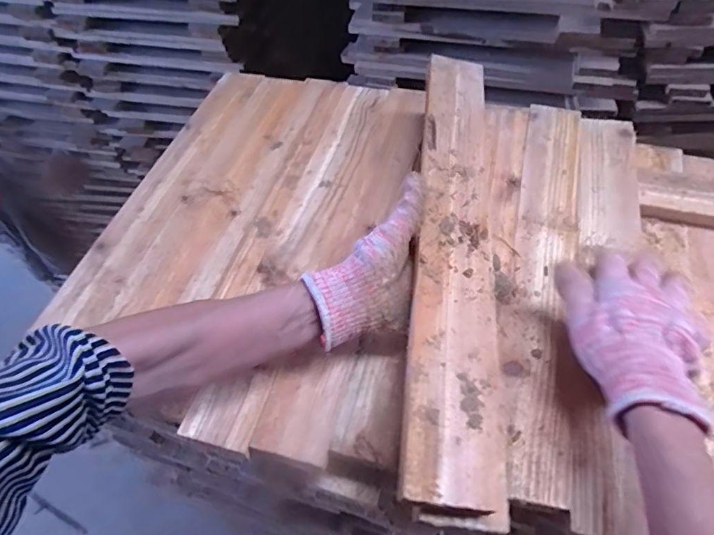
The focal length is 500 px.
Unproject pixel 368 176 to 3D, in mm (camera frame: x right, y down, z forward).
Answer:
(14, -106, 578)

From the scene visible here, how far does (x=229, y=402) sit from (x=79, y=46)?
135.3 centimetres

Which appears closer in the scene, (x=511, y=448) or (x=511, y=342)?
(x=511, y=448)

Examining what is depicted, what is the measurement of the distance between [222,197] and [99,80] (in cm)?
114.8

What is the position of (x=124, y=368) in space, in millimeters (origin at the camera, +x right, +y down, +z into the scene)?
(-160, 70, 347)

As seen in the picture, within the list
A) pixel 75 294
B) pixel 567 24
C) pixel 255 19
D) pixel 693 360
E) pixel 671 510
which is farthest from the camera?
pixel 255 19

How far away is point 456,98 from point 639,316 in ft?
1.003

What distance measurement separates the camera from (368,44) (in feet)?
3.145

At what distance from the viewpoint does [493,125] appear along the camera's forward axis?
61.8cm

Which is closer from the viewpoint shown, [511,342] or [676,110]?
[511,342]

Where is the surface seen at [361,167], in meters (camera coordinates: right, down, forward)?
(0.005, -0.119, 0.590)

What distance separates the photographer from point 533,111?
62.8 cm

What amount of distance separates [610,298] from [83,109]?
1.679 metres

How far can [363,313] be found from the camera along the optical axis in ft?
1.321

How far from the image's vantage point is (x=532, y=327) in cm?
44.7

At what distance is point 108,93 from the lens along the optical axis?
58.51 inches

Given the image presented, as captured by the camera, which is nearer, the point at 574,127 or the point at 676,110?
the point at 574,127

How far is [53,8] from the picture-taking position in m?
1.316

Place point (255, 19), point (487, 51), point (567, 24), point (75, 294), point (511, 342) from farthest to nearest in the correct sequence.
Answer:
point (255, 19), point (487, 51), point (567, 24), point (75, 294), point (511, 342)

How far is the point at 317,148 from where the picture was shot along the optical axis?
0.617 metres

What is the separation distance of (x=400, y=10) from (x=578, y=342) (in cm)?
74.0

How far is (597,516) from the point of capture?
1.156 ft

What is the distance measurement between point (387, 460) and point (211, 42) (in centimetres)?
123.4
